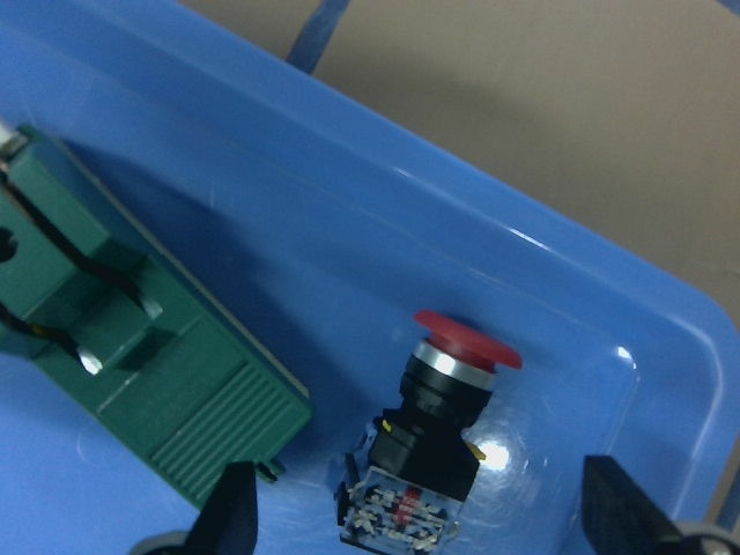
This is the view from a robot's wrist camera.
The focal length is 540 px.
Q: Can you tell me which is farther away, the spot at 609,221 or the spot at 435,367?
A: The spot at 609,221.
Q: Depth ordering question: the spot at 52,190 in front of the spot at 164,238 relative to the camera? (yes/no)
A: Yes.
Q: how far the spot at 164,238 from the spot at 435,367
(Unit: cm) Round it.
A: 10 centimeters.
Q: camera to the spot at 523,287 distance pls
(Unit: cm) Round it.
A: 20 centimeters.
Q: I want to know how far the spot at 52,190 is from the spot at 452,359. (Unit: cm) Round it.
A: 12 centimeters.
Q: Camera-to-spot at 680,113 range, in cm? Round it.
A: 22 centimeters.
